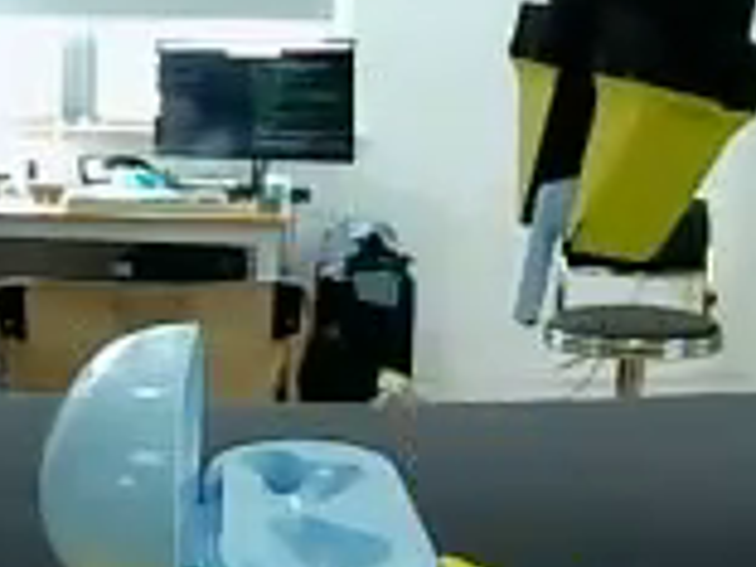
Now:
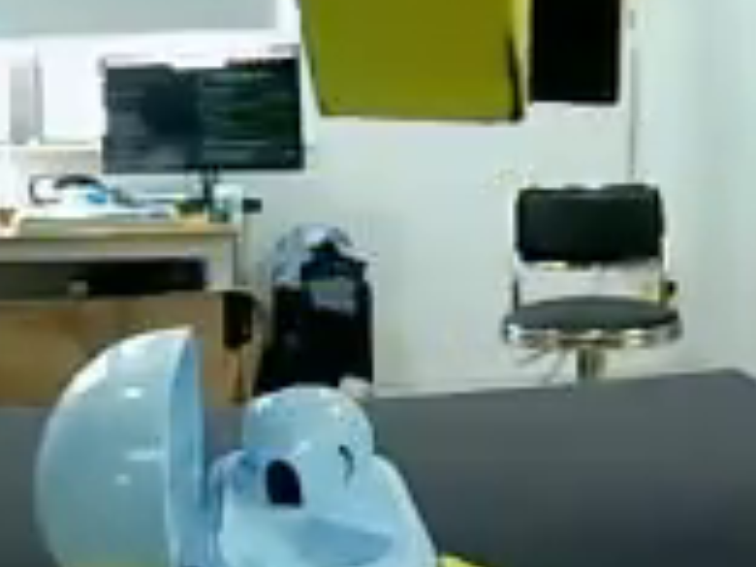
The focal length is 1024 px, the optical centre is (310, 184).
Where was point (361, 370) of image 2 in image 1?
[400, 365]
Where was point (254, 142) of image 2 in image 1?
[306, 133]
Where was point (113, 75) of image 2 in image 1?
[169, 58]
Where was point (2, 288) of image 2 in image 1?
[50, 266]
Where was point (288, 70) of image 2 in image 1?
[343, 62]
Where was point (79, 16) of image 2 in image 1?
out of view
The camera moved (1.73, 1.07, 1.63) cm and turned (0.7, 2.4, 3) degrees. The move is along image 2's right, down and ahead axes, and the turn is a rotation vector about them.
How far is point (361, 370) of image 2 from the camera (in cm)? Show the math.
Same point in image 1: (400, 365)
Lens distortion: small
With the camera's turn undone = (400, 365) rotated by (-0.7, -2.4, -3) degrees = (367, 374)
Parallax in x = 367 - 361 = 6 px, too small to triangulate
Estimated depth ≈ 264.9 cm
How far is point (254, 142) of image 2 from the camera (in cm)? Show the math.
Same point in image 1: (306, 133)
Lens distortion: small
With the camera's turn undone = (306, 133) rotated by (-0.7, -2.4, -3) degrees = (261, 147)
Parallax in x = 261 - 254 = 7 px, too small to triangulate
Estimated depth ≈ 269.3 cm
